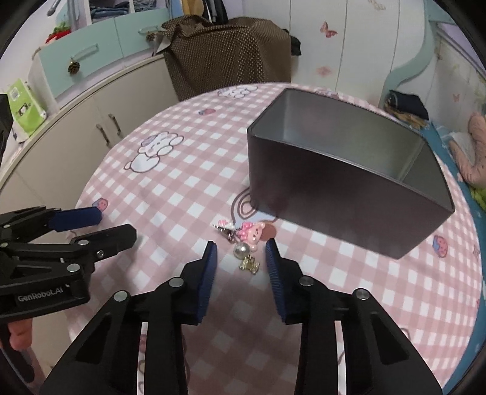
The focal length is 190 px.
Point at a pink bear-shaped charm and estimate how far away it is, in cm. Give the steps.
Location: (250, 232)
Edges: (238, 230), (260, 238)
Size in pixels = √((260 − 238)² + (238 − 230)²) = 23 px
Physical size ≈ 1.7 cm
Depth = focal length × physical size / size in pixels = 190 × 1.7 / 23 = 14.0 cm
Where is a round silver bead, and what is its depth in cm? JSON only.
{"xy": [242, 250], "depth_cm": 12.8}
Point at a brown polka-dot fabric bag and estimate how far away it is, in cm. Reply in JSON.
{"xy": [208, 56], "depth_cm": 64.4}
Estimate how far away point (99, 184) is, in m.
0.188
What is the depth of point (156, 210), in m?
0.158
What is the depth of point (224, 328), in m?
0.098
